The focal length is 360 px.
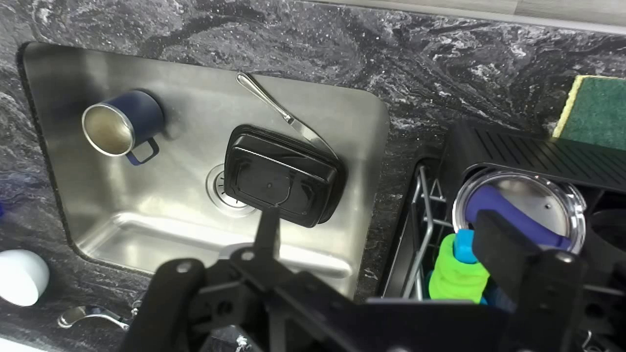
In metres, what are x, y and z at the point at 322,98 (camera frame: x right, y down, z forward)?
(0.015, -0.130, 0.585)

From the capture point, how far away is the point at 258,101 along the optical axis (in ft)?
2.012

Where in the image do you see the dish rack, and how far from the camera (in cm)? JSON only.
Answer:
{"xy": [528, 151], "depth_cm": 30.4}

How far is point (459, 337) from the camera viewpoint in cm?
8.3

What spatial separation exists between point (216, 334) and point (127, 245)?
267mm

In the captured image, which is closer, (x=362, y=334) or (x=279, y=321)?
(x=362, y=334)

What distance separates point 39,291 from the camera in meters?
0.732

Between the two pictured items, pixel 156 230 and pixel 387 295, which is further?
pixel 156 230

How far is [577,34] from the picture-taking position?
1.149 ft

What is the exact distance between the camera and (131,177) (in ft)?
2.438

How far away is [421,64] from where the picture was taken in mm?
395

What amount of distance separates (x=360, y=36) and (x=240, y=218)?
0.463 metres

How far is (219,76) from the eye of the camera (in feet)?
1.976

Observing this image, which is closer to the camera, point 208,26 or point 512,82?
point 512,82

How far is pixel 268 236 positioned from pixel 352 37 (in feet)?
1.086

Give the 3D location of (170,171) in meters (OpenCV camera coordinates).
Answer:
(-0.283, -0.012, 0.715)

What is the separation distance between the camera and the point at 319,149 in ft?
2.077

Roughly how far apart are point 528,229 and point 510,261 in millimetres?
161

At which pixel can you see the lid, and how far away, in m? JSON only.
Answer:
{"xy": [526, 208], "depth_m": 0.284}
